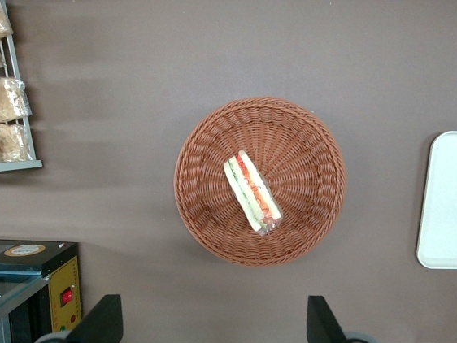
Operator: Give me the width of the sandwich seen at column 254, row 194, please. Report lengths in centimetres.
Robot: 5.1 centimetres
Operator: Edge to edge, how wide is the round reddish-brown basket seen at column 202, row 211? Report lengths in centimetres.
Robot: Looks like 29.2 centimetres.
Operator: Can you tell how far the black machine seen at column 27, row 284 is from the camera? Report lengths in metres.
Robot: It's roughly 0.471 metres from the lens.
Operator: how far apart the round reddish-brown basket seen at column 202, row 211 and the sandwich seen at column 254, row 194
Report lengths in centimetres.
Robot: Looks like 12.6 centimetres.
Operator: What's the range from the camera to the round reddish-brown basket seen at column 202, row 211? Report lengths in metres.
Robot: The camera is 0.582 metres from the round reddish-brown basket seen at column 202, row 211.
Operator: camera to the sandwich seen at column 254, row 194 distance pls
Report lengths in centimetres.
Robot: Close to 50.2 centimetres.
